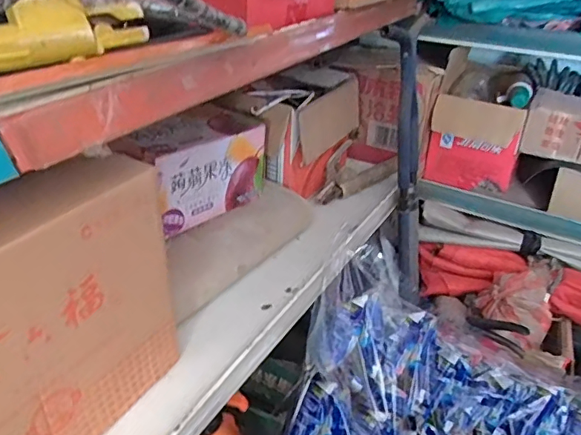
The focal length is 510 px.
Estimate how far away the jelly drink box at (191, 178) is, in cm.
85.9
